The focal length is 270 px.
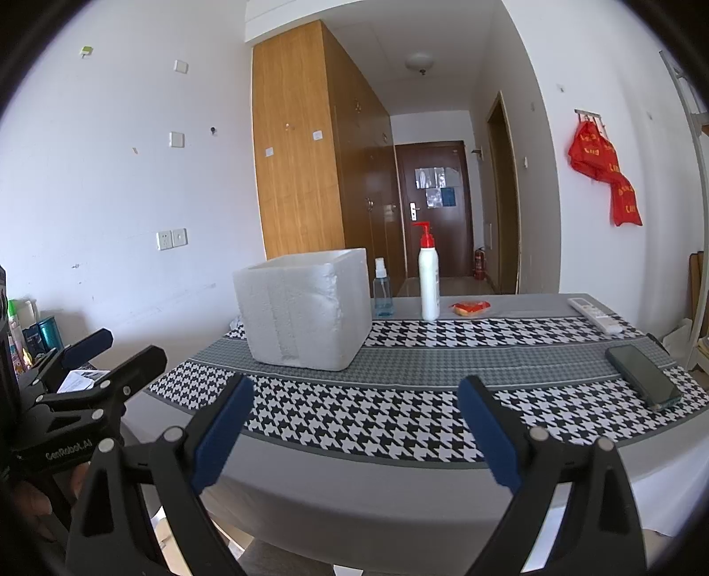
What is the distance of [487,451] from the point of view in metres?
0.074

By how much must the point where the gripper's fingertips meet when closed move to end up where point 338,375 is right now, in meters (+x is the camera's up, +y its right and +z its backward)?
(-0.073, -0.025, -0.260)

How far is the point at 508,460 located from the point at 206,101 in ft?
6.100

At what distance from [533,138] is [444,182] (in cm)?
243.6

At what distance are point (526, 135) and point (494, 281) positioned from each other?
1976 mm

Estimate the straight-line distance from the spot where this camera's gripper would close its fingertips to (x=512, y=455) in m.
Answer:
0.083

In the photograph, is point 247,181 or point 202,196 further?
point 247,181

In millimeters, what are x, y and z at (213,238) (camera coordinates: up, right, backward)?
(352, -788, -1348)

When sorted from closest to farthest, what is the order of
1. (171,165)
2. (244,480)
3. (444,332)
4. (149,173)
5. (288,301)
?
1. (244,480)
2. (288,301)
3. (444,332)
4. (149,173)
5. (171,165)

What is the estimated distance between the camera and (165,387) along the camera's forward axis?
374 millimetres

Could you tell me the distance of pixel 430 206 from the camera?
3.706 metres

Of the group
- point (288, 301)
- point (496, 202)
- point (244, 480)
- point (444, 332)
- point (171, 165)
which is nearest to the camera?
point (244, 480)

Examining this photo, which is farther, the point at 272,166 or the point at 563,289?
the point at 272,166

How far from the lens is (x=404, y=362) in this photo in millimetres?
404

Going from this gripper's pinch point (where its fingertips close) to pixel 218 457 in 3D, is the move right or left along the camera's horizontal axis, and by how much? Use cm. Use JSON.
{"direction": "left", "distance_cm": 4.6}

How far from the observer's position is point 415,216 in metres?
3.814

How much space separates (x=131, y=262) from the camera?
34.15 inches

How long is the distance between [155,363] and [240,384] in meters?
0.079

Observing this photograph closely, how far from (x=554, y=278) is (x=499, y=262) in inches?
61.23

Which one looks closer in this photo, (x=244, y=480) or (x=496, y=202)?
(x=244, y=480)

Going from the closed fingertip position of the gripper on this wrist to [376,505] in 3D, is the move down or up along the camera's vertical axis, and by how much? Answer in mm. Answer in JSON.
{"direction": "down", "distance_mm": 133}

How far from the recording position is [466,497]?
0.169 m

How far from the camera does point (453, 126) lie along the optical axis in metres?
3.210

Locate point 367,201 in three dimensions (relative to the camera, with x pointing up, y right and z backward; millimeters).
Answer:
(817, 106, -2125)

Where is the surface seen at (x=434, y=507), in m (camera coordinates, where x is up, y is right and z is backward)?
(-0.167, 0.065, -0.167)

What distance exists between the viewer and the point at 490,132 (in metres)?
2.203

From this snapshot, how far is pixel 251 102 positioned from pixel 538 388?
7.204ft
